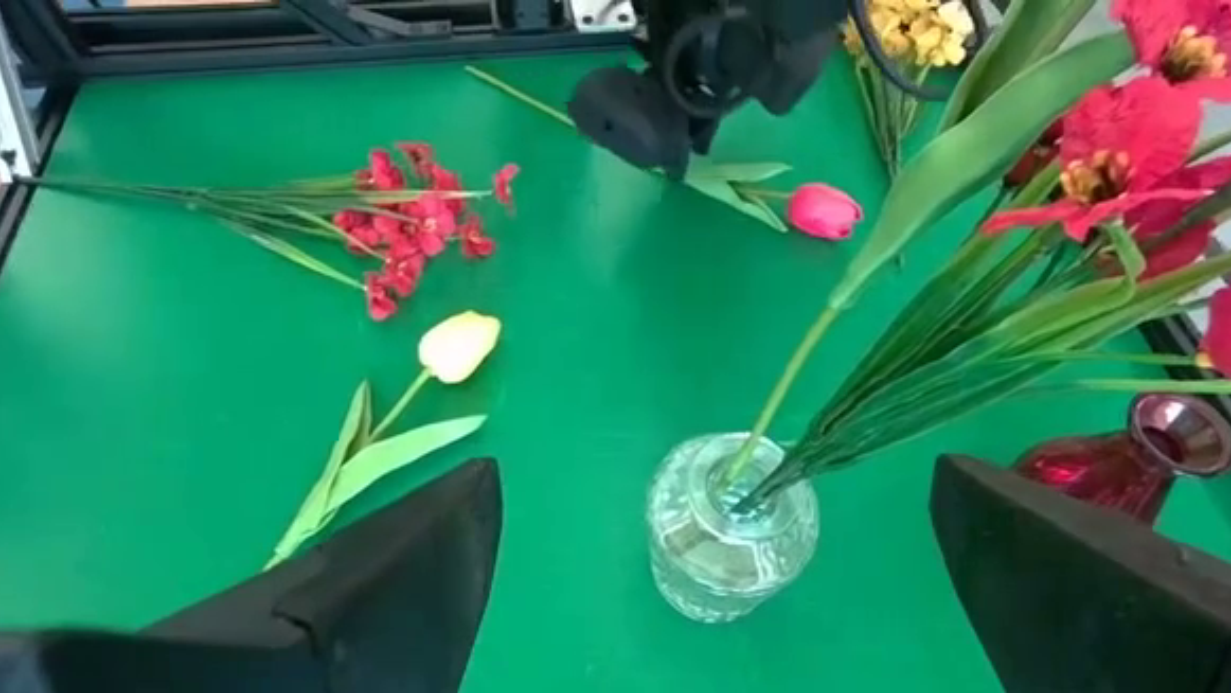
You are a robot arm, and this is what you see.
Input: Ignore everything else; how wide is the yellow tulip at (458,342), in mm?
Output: 31mm
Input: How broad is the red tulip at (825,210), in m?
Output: 0.045m
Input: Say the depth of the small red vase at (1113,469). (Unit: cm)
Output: 31.1cm
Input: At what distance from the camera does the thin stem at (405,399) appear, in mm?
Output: 397mm
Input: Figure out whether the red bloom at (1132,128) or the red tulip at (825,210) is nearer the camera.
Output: The red bloom
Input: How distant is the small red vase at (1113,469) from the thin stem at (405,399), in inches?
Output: 14.4in
